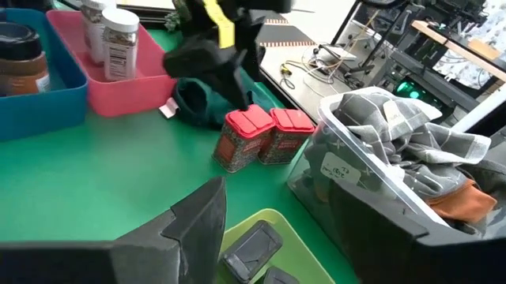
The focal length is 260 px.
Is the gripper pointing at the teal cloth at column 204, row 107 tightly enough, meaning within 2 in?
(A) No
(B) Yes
(A)
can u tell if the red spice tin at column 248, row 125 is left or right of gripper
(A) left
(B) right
(A)
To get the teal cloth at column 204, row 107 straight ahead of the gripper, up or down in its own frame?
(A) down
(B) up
(A)
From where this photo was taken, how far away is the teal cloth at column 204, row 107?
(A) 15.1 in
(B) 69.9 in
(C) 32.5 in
(A)
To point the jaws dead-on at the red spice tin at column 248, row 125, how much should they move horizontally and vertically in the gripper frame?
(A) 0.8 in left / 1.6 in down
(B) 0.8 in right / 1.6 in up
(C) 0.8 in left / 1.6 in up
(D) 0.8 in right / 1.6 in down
(A)
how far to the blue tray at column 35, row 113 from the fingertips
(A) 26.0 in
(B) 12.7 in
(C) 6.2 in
(B)
